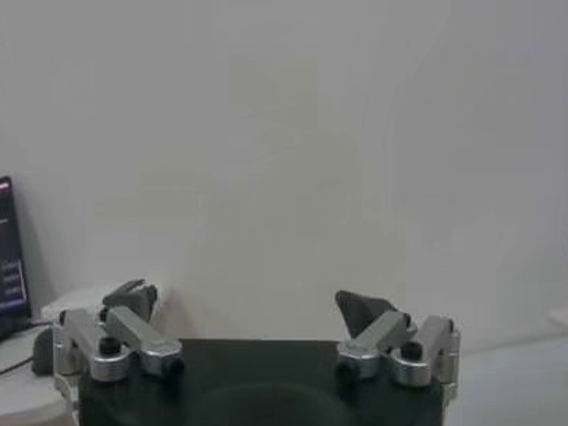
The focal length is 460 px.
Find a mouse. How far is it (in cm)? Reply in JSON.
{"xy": [41, 366], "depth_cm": 52.6}
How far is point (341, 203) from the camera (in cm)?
70.9
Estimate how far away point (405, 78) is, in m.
0.672
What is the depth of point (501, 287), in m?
0.671
